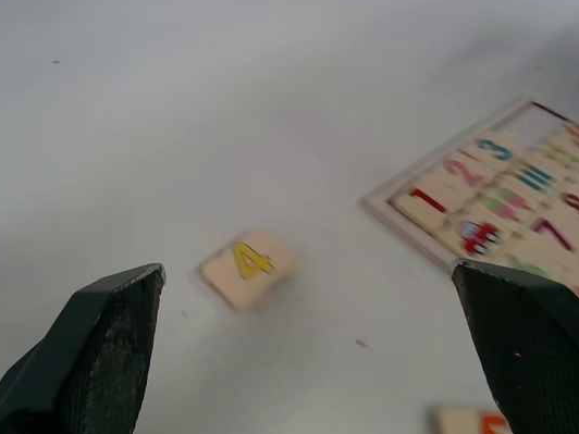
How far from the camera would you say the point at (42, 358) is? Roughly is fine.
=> about 6 cm
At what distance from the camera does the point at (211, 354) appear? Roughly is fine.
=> about 15 cm
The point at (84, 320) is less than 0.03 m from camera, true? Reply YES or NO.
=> NO
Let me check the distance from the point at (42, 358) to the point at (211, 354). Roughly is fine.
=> about 10 cm
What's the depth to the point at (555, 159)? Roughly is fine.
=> about 27 cm
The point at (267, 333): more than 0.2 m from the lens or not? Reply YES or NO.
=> NO
